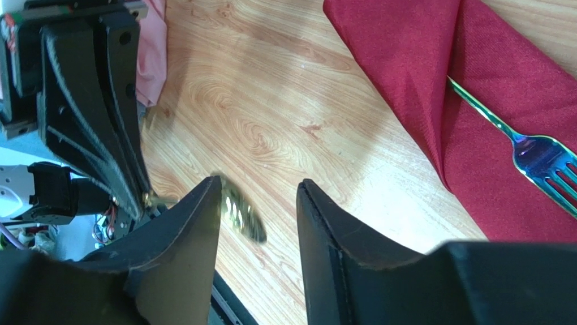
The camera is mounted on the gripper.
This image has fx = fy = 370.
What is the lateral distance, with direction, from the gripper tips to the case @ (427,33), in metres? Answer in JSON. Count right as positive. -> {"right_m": 0.108}
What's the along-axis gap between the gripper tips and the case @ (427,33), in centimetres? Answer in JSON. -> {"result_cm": 11.9}
